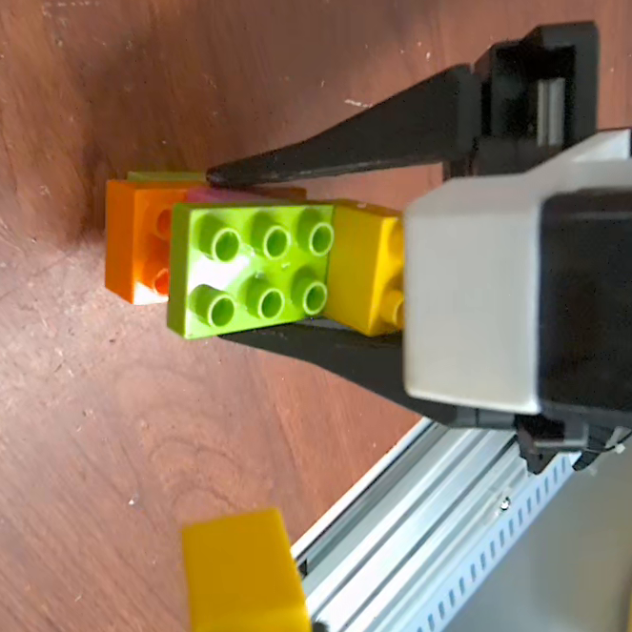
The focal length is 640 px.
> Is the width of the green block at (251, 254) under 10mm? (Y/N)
N.
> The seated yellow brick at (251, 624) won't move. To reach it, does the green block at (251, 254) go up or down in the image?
down
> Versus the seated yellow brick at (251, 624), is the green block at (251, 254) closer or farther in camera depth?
farther
